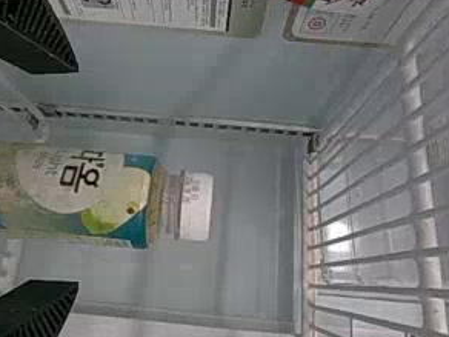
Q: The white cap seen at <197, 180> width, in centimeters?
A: roughly 1.7 cm
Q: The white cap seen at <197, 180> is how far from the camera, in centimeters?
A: Estimated at 18.9 cm.
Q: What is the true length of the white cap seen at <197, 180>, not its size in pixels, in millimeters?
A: Roughly 37 mm at its longest.
